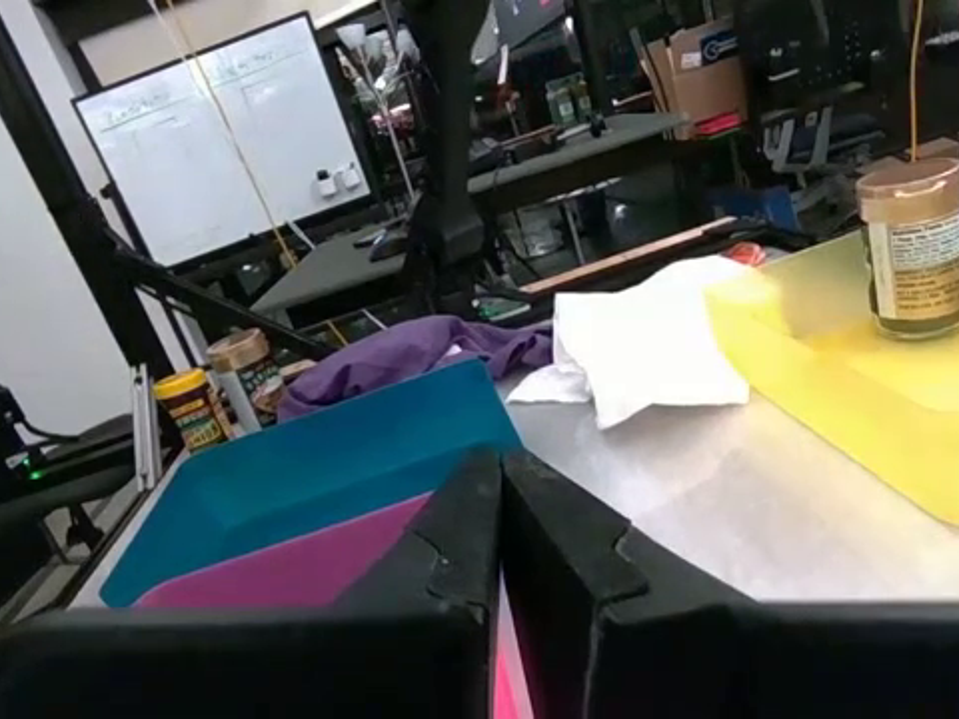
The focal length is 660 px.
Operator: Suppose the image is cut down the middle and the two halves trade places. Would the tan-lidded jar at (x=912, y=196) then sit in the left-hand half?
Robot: Yes
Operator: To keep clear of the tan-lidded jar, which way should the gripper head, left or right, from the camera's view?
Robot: Left
